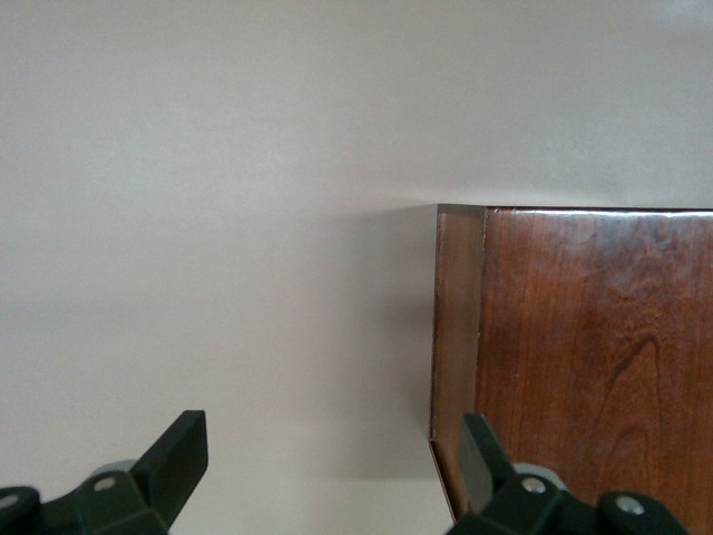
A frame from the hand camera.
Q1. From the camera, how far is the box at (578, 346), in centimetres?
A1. Somewhere near 39.2cm.

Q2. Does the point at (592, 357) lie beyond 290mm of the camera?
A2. yes

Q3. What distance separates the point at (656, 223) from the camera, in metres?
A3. About 0.375m.

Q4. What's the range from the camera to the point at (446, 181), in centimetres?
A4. Close to 57.8cm.

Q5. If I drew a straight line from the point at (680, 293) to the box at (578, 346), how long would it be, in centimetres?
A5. Around 10.1cm, point to point.

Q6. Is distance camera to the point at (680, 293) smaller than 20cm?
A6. no

